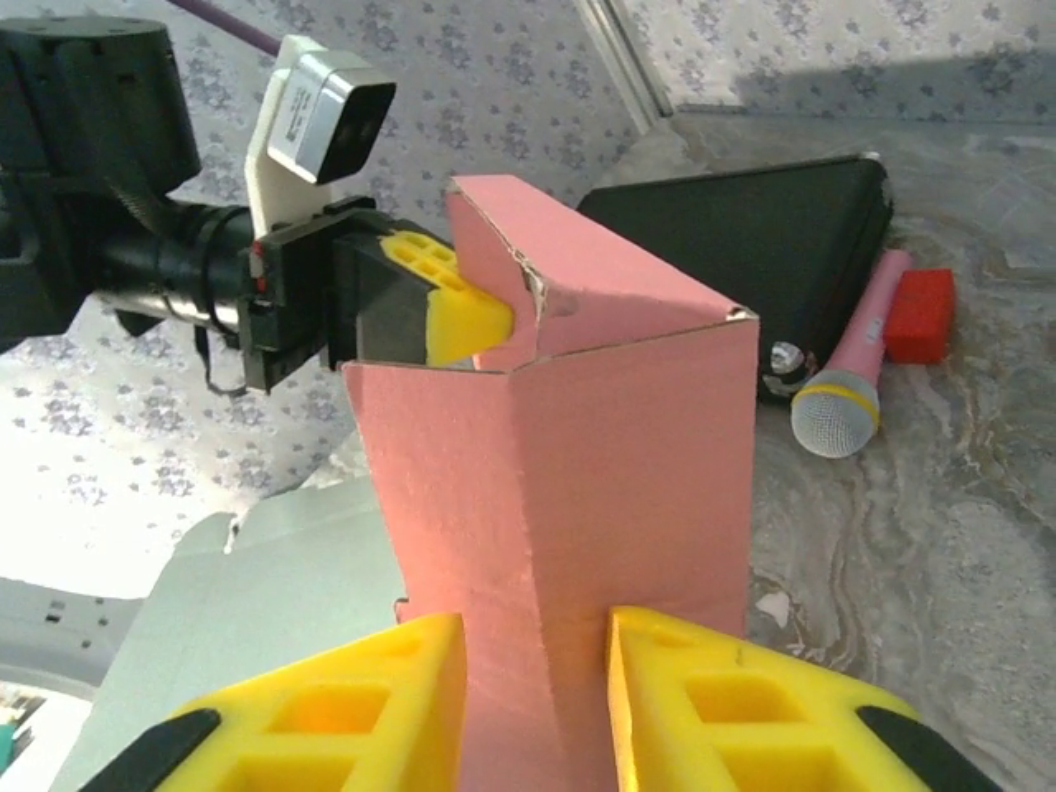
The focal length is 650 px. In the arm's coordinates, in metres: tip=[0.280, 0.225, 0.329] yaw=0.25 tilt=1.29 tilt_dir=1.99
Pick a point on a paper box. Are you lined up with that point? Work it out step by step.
Paper box: at (563, 482)
Going straight down, the gripper lands at: (537, 640)
Gap right in the image ≈ 0.016 m
Gap up in the image ≈ 0.009 m
Image right, in the arm's axes = (cos(yaw), sin(yaw)) = (cos(0.25), sin(0.25)) = (0.969, 0.247)
Image up, in the arm's axes = (-sin(yaw), cos(yaw)) = (-0.247, 0.969)
Move = gap right × image right + gap up × image up = 0.016 × (0.969, 0.247) + 0.009 × (-0.247, 0.969) = (0.013, 0.013) m
New position = tip + move = (0.280, 0.225) + (0.013, 0.013) = (0.293, 0.238) m
Length of the move = √(0.013² + 0.013²) = 0.018 m
Lined up (within 0.02 m)? 0.018 < 0.02, so yes
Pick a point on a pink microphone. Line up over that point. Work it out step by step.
Pink microphone: at (837, 405)
Going straight down, the gripper lands at: (537, 640)
Gap right in the image ≈ 0.065 m
Gap up in the image ≈ 0.235 m
Image right, in the arm's axes = (cos(yaw), sin(yaw)) = (cos(0.25), sin(0.25)) = (0.969, 0.247)
Image up, in the arm's axes = (-sin(yaw), cos(yaw)) = (-0.247, 0.969)
Move = gap right × image right + gap up × image up = 0.065 × (0.969, 0.247) + 0.235 × (-0.247, 0.969) = (0.005, 0.244) m
New position = tip + move = (0.280, 0.225) + (0.005, 0.244) = (0.285, 0.469) m
Length of the move = √(0.005² + 0.244²) = 0.244 m
Lined up to begin with (within 0.02 m)? 0.244 ≥ 0.02, so no
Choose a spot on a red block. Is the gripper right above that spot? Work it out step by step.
Red block: at (918, 325)
Going straight down, the gripper lands at: (537, 640)
Gap right in the image ≈ 0.132 m
Gap up in the image ≈ 0.286 m
Image right, in the arm's axes = (cos(yaw), sin(yaw)) = (cos(0.25), sin(0.25)) = (0.969, 0.247)
Image up, in the arm's axes = (-sin(yaw), cos(yaw)) = (-0.247, 0.969)
Move = gap right × image right + gap up × image up = 0.132 × (0.969, 0.247) + 0.286 × (-0.247, 0.969) = (0.057, 0.310) m
New position = tip + move = (0.280, 0.225) + (0.057, 0.310) = (0.337, 0.535) m
Length of the move = √(0.057² + 0.310²) = 0.315 m
Lined up (within 0.02 m)? 0.315 ≥ 0.02, so no
